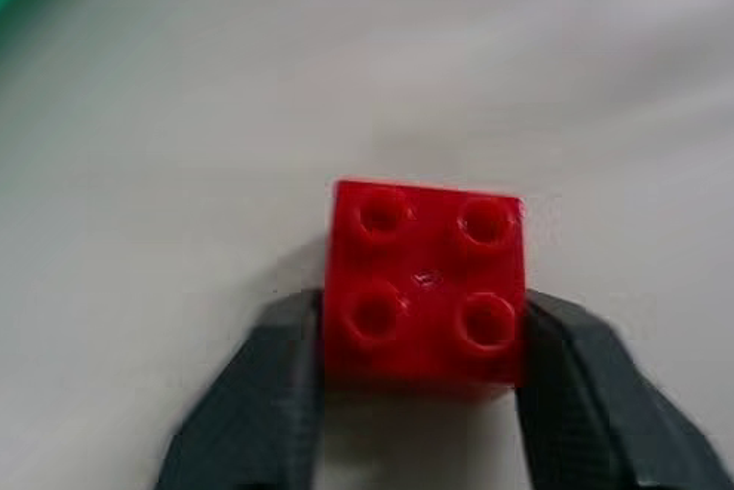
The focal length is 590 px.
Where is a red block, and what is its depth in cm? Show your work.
Pixel: (423, 294)
Edge pixels: (416, 392), (434, 189)
Size in the image = √((434 - 416)² + (392 - 189)²) = 204 px
Physical size ≈ 3.4 cm
Distance = focal length · physical size / size in the image = 590 · 3.4 / 204 = 9.8 cm
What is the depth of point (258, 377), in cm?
7.4
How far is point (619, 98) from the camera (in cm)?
13.8
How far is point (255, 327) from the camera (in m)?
0.08
